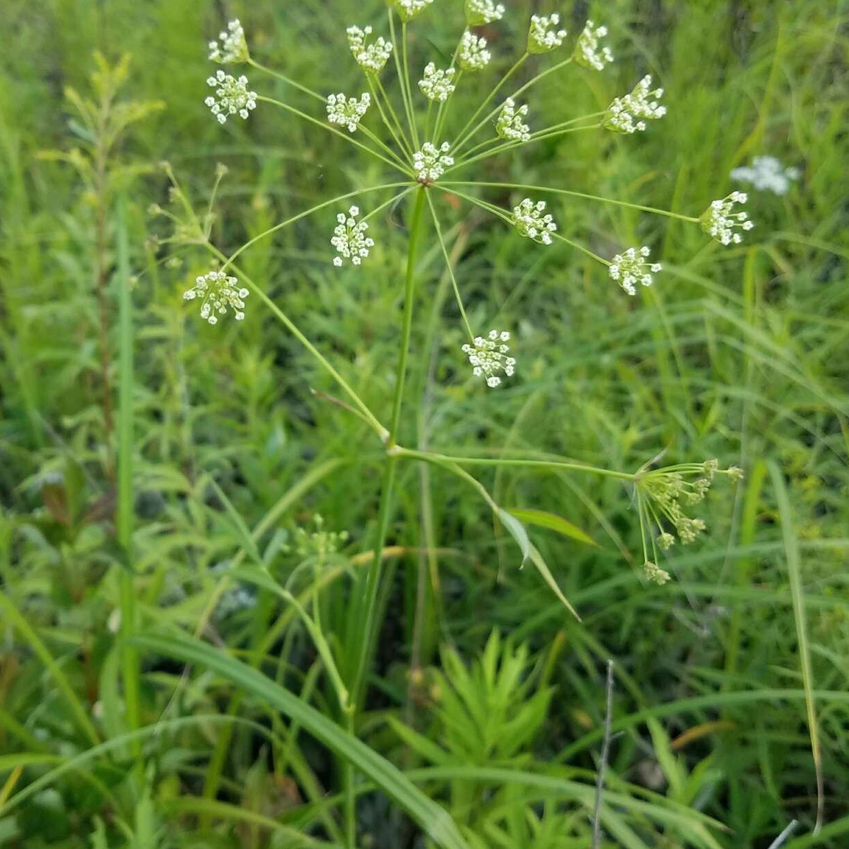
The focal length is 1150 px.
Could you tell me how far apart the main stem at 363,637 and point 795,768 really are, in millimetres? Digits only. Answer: 314
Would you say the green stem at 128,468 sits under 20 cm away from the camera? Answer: no
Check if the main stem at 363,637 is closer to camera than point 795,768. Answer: yes
